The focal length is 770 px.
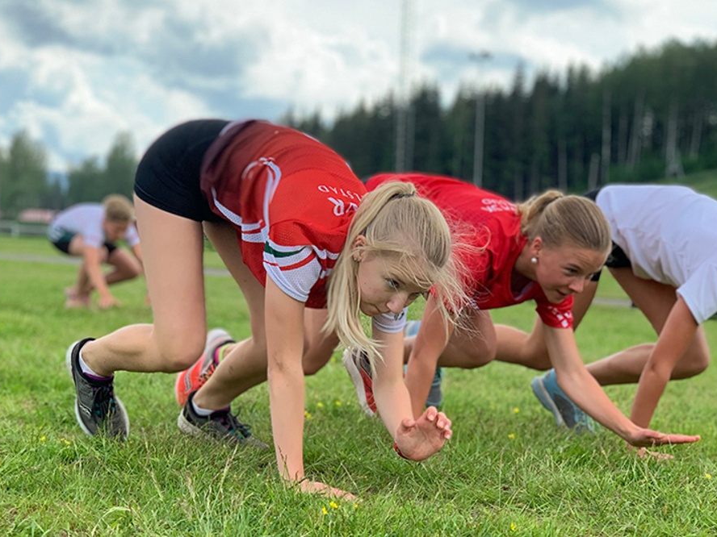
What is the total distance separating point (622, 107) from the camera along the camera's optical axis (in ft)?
218

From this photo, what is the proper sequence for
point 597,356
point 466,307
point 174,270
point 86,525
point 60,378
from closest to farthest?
1. point 86,525
2. point 174,270
3. point 466,307
4. point 60,378
5. point 597,356

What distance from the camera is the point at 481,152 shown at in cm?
6895

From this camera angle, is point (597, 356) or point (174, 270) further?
point (597, 356)

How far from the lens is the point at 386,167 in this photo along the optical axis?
73.3 m

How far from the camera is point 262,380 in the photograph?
3.74 metres

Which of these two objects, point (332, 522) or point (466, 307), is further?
point (466, 307)

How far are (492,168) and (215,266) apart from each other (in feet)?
169

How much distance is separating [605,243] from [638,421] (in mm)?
997

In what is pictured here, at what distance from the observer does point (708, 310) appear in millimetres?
3663

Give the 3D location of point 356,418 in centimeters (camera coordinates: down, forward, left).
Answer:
(86, 440, 1)

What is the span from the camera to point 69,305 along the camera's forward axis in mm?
9228

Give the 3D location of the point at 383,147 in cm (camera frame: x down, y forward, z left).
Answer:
(-1182, 7495, -241)

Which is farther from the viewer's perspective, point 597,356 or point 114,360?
point 597,356

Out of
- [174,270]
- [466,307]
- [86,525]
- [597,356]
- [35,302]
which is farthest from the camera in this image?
[35,302]

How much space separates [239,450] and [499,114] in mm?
69921

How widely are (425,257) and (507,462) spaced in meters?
1.26

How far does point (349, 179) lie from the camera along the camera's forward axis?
3.10 m

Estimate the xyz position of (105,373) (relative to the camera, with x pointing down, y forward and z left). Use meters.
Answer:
(0.48, 3.48, 1.15)

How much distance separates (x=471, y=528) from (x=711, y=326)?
1071cm

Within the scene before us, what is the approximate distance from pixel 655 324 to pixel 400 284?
248 cm

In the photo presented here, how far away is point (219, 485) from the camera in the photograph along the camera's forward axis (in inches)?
112

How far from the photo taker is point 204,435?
365cm
